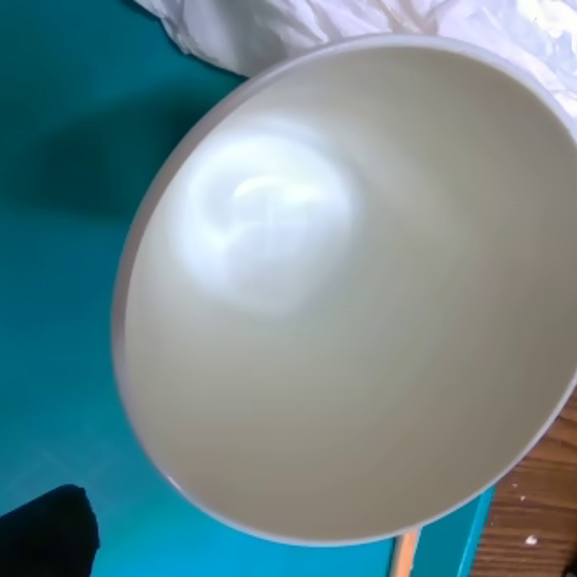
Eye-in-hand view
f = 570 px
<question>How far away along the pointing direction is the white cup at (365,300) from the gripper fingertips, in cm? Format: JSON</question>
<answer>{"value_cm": 4.9}</answer>
